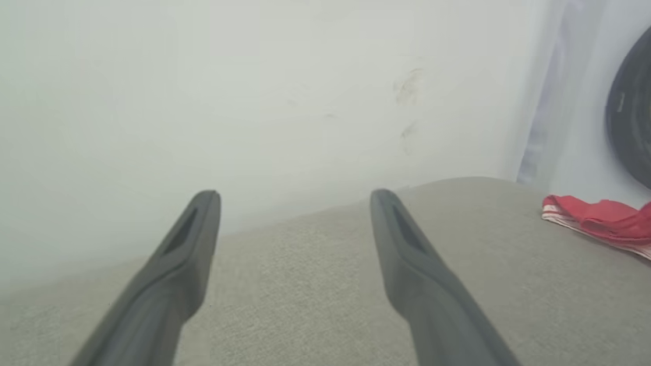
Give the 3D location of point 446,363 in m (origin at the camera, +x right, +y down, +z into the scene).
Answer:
(0.020, 0.030, 0.064)

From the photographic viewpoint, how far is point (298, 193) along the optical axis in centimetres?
67.4

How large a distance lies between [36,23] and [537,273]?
0.561m

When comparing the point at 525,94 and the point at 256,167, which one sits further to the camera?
the point at 525,94

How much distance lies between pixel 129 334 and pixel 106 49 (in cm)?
45.8

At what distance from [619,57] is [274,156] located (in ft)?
2.695

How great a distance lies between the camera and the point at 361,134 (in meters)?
0.713

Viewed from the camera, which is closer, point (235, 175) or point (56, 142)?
point (56, 142)

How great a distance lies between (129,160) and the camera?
19.06 inches

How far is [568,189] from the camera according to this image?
993mm

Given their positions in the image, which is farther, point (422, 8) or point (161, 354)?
point (422, 8)

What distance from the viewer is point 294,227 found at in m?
0.439

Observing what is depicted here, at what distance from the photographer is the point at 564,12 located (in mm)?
943

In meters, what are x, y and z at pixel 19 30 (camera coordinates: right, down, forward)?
(-0.317, -0.158, 0.370)

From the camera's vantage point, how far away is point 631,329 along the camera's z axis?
0.994 ft

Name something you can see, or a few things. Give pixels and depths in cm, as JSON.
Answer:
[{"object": "plain white wall", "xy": [122, 61], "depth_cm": 43.9}]

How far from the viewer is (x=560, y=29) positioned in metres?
0.959
